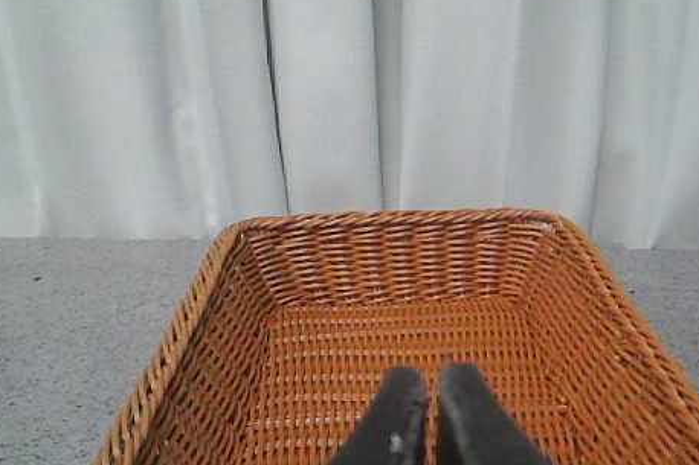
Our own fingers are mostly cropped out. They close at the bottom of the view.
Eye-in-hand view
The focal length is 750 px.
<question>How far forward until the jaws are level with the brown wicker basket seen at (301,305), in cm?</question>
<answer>37.1 cm</answer>
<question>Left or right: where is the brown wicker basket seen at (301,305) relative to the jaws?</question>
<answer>left</answer>
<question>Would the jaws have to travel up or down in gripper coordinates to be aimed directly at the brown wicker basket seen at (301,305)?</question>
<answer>down</answer>
